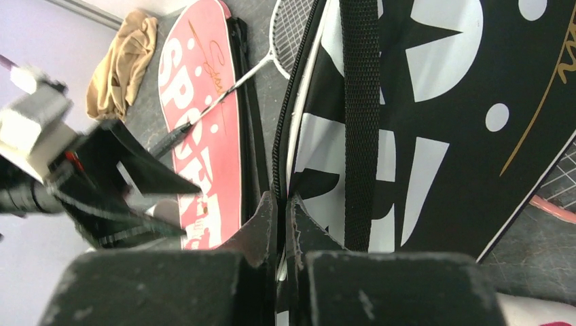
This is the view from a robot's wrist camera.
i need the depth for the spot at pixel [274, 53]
approx. 41.6 cm

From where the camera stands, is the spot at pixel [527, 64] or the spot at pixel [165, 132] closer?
the spot at pixel [527, 64]

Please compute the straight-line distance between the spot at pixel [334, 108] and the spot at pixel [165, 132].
approx. 58.0 cm

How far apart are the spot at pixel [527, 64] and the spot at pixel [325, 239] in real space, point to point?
approx. 18.8 cm

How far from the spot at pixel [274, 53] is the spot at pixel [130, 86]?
approx. 51.9 cm

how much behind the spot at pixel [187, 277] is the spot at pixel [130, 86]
approx. 72.7 cm

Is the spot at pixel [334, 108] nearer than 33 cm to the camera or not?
yes

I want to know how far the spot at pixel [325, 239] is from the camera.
approx. 8.6 cm

